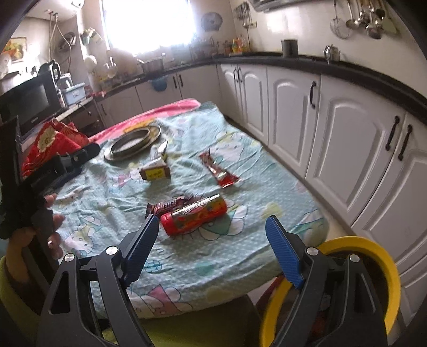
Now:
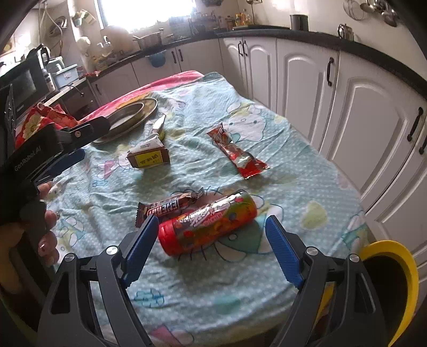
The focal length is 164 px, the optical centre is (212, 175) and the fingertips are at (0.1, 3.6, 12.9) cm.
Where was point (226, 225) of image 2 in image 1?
[205, 214]
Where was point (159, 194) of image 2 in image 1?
[162, 198]
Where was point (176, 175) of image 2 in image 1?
[175, 185]
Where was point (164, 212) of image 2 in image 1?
[165, 208]
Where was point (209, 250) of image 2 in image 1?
[195, 233]
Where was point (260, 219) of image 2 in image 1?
[231, 213]
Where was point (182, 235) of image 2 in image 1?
[177, 219]
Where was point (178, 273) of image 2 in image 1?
[173, 249]
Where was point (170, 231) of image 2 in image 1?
[169, 217]
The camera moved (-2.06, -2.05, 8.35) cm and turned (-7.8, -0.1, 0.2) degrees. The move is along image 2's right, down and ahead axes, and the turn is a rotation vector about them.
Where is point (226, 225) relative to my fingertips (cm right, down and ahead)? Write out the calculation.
Same point in image 1: (205, 214)
Lens distortion: small
Without the rotation = (205, 214) rotated by (7.8, 0.1, -0.2) degrees = (206, 191)
Disparity in y = 191 - 225 = -34 px
Pixels from centre = 191 - 175 = 16 px
Depth = (focal length * move down - pixels from centre * move ahead) / disparity = (164 * (-2.05) - 16 * 8.35) / (-34) = (-336.2 - 133.6) / (-34) = -469.8 / (-34) = 13.8 cm
Right of the camera: about 1.2 cm
Down from the camera: about 4.4 cm
From the fingertips = (right, down, depth) - fingertips = (1.2, 4.4, 13.8) - (0.1, 3.6, 12.9) = (1.1, 0.8, 0.9) cm
Would the fingertips close on that exact spot? maybe
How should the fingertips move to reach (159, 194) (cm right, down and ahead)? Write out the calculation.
Same point in image 1: (162, 198)
Lens distortion: small
Without the rotation = (162, 198) rotated by (7.8, 0.1, -0.2) degrees = (163, 176)
Disparity in y = 176 - 194 = -18 px
Pixels from centre = 176 - 175 = 1 px
Depth = (focal length * move down - pixels from centre * move ahead) / disparity = (164 * (-2.05) - 1 * 8.35) / (-18) = (-336.2 - 8.35) / (-18) = -344.55 / (-18) = 19.1 cm
Right of the camera: about -6.4 cm
Down from the camera: about 2.3 cm
From the fingertips = (right, down, depth) - fingertips = (-6.4, 2.3, 19.1) - (0.1, 3.6, 12.9) = (-6.5, -1.3, 6.2) cm
Would the fingertips close on that exact spot? no
